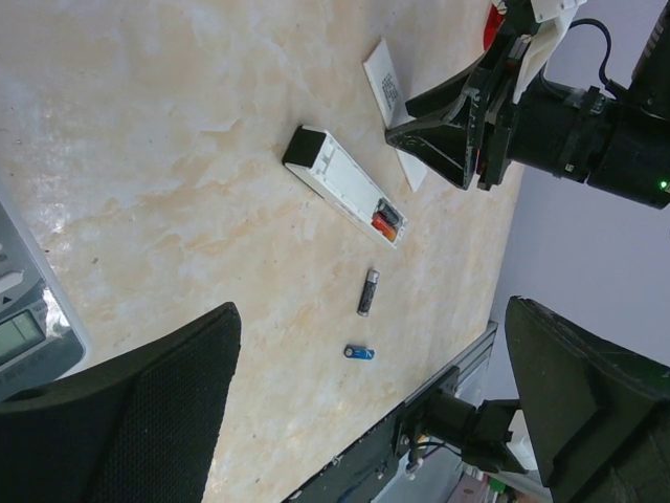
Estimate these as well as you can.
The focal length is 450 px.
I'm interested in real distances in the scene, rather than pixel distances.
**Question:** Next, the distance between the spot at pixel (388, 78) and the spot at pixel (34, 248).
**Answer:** around 0.273 m

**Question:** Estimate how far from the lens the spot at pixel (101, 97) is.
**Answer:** around 0.195 m

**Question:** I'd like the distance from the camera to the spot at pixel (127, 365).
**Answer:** around 0.095 m

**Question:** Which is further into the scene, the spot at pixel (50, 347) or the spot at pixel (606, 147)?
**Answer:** the spot at pixel (606, 147)

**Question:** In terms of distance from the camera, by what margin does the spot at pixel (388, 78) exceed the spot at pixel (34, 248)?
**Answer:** around 0.180 m

